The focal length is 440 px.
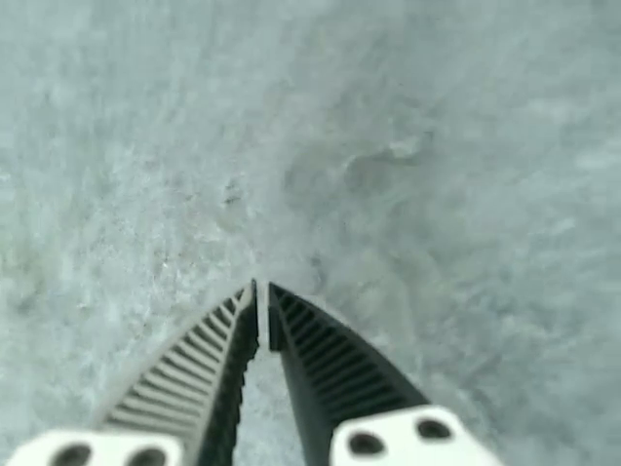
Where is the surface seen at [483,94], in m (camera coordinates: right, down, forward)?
(0.070, -0.056, 0.180)

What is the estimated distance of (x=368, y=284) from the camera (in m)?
0.185

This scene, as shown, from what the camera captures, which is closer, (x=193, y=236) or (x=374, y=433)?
(x=374, y=433)

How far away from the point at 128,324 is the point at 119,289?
0.016 metres

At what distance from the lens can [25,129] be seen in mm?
205

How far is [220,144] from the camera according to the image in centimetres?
19.4

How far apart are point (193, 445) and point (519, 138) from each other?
0.540 feet

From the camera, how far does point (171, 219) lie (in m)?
0.196

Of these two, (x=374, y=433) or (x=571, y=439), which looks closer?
(x=374, y=433)

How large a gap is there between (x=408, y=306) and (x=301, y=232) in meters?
0.054

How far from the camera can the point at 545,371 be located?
0.176m

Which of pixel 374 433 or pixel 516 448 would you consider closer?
pixel 374 433

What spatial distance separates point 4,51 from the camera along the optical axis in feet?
0.680

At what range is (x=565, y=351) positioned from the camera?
0.175 metres

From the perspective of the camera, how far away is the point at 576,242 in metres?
0.176

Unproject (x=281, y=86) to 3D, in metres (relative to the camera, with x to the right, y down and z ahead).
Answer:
(-0.013, -0.063, 0.190)

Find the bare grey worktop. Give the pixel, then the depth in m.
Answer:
(417, 145), 0.183 m

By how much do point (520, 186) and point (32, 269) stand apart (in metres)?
0.217
